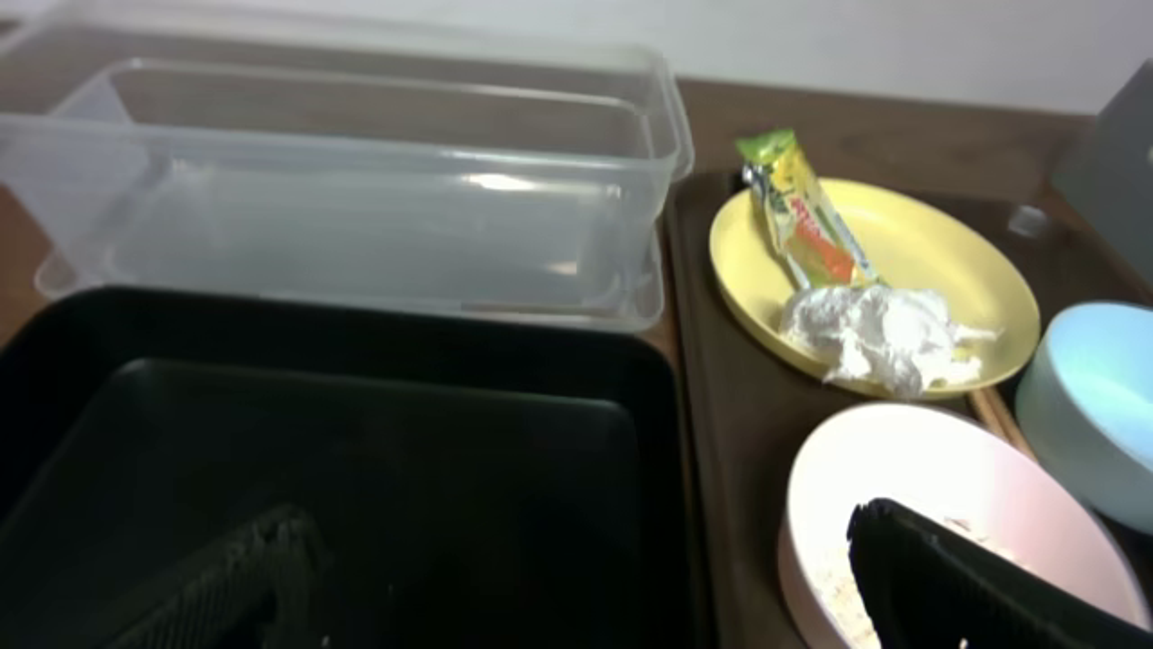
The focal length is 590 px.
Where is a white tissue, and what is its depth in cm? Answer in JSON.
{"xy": [878, 330], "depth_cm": 27.6}
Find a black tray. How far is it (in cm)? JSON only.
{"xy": [465, 440], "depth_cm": 26.7}
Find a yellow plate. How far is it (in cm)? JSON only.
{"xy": [926, 253], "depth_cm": 37.6}
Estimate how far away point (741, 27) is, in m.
0.520
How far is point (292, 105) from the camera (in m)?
0.361
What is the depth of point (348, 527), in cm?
23.5
